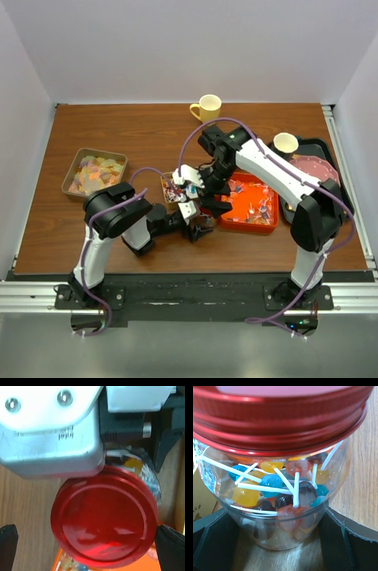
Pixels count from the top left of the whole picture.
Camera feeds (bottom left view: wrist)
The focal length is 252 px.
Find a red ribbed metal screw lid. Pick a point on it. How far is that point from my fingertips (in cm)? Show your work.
Where the fingertips would meet: pixel (84, 529), depth ≈ 14.9 cm
Red ribbed metal screw lid: pixel (106, 516), depth ≈ 13.7 cm
Ahead = object depth − fingertip depth = 13.7 − 14.9 = -1.2 cm
Right of the fingertips ≈ 1.2 cm
Down from the fingertips ≈ -0.9 cm
Distance = √(ahead² + right² + down²) = √((-1.2)² + 1.2² + (-0.9)²) = 1.9 cm
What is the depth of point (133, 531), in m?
0.138
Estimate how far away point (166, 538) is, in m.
0.127
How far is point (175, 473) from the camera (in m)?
0.256
